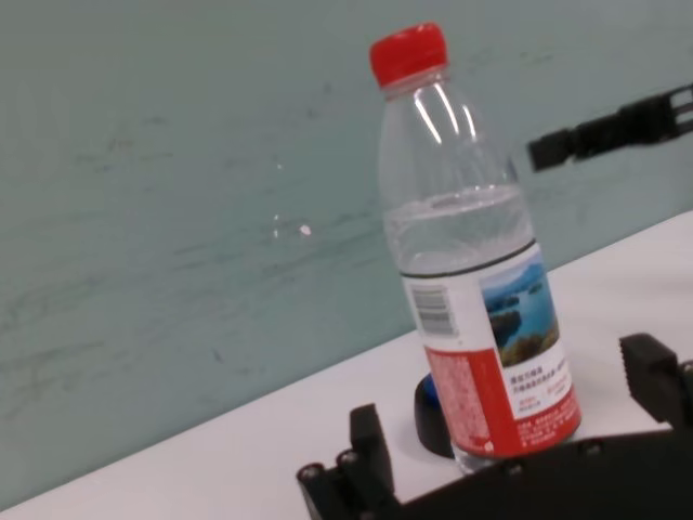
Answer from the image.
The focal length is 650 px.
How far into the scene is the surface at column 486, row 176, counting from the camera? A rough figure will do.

278 mm

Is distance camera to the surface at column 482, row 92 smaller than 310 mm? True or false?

false

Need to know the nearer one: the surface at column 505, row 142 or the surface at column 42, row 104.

the surface at column 42, row 104

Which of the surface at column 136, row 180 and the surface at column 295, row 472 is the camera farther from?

the surface at column 136, row 180

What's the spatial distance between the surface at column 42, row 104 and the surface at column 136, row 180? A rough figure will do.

82 mm

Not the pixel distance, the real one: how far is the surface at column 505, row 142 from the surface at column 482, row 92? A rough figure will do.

53 mm

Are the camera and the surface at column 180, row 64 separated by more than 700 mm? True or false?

false

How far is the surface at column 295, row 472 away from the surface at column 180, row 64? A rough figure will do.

319 mm

